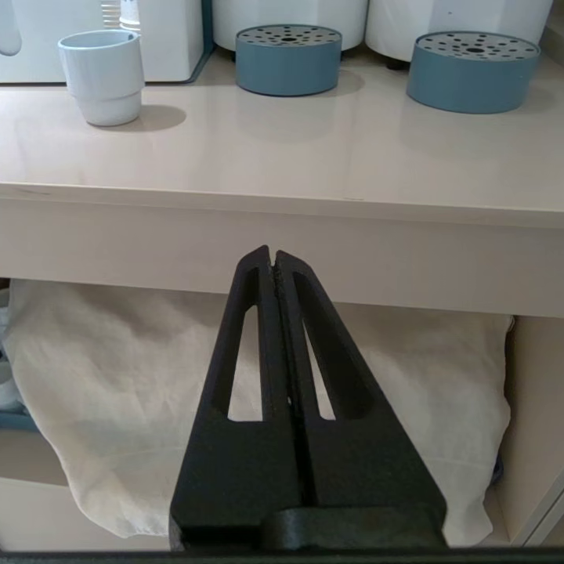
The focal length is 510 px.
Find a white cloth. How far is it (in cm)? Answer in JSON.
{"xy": [107, 345], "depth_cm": 74.5}
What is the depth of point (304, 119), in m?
0.52
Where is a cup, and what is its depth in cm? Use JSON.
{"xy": [100, 53], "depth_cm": 46.7}
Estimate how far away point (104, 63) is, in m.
0.47
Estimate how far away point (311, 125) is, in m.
0.51
